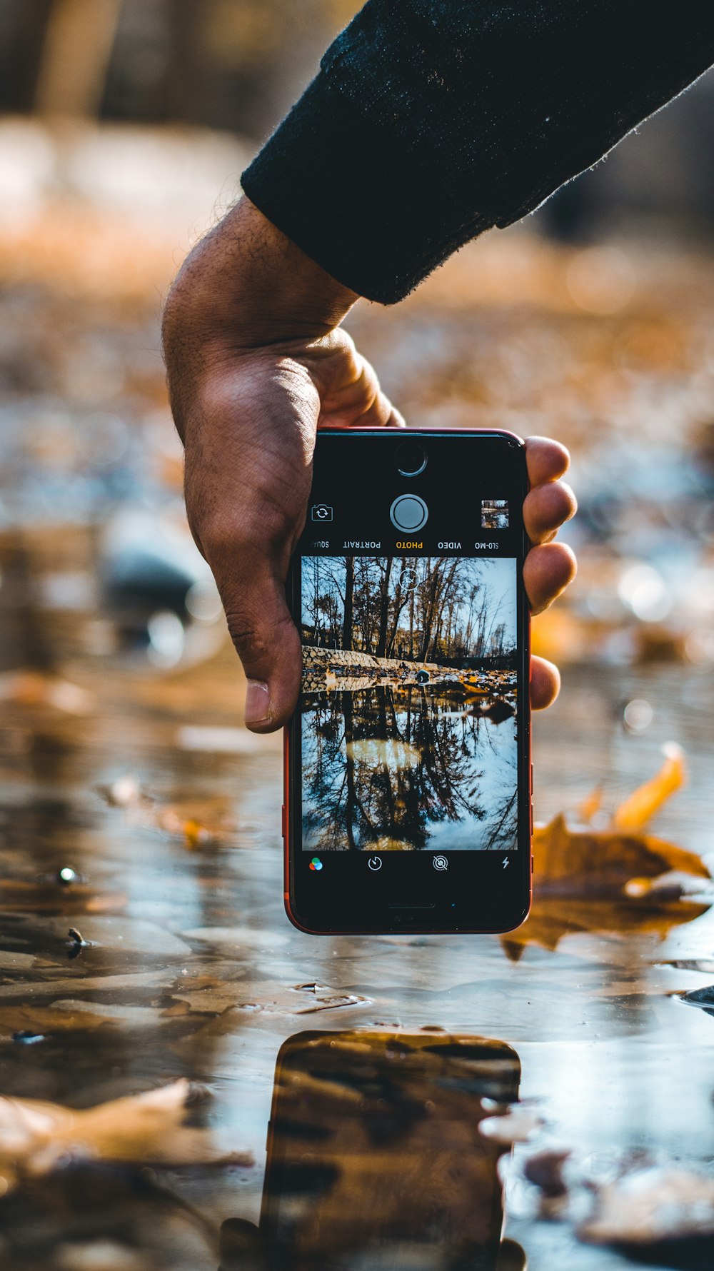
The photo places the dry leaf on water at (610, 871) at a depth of 0.721 m.
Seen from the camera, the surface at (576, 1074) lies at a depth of 0.571 m.
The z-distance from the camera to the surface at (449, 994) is 0.623 m.
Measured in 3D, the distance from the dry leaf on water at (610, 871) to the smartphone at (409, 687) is 0.109 m.
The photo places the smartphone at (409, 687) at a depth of 0.670 m.
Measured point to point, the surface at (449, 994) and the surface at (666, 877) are 0.130 m apart.
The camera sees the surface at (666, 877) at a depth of 0.723 m.
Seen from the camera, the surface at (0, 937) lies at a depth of 0.643 m.
